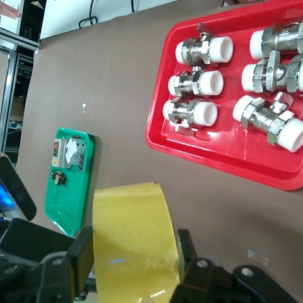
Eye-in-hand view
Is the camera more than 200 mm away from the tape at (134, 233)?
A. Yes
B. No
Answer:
B
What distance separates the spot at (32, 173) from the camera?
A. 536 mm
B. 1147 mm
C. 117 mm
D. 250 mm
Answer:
B
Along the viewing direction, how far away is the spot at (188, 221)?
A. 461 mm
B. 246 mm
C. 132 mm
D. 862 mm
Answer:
A
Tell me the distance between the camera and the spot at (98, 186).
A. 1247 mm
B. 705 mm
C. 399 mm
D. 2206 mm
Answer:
B
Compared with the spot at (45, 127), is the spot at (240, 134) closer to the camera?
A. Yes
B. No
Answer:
A
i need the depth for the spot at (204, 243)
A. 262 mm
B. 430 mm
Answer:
B
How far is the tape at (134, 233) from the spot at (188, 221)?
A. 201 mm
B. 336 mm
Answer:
B
